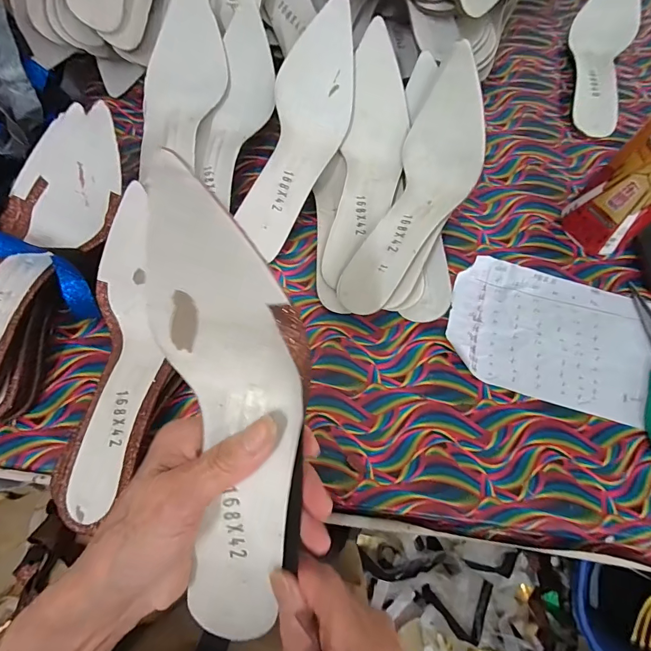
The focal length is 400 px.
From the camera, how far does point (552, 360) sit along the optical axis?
0.379 meters

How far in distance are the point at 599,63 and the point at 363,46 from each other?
0.338 metres

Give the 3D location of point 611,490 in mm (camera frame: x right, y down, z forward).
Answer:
(240, 138, 337)

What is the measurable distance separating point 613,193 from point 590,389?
17.9 centimetres

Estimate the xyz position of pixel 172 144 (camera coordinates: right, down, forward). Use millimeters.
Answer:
(-153, -181, 403)

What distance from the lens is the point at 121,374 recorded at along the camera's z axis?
1.071 ft

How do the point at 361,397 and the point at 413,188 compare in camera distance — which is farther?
the point at 413,188

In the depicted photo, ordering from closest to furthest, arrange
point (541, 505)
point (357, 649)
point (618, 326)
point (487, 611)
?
point (357, 649) → point (541, 505) → point (618, 326) → point (487, 611)

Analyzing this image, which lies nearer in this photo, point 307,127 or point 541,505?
point 541,505

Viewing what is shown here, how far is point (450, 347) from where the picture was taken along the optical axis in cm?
37.4

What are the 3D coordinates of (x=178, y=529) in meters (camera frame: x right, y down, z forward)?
(-0.071, 0.099, 0.194)

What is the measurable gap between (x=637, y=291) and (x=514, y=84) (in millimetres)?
308

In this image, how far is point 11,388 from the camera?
0.326 metres

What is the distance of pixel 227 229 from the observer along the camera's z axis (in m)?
0.167

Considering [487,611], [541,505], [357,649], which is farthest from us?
[487,611]

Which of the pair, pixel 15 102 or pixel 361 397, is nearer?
pixel 361 397

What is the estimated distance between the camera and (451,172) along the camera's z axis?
15.30 inches

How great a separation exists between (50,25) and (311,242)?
1.163 feet

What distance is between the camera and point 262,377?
22.3 cm

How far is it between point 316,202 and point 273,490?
288mm

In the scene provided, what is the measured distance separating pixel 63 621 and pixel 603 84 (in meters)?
0.719

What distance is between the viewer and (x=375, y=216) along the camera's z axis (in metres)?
0.395

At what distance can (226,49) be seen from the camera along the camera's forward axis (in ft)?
1.383
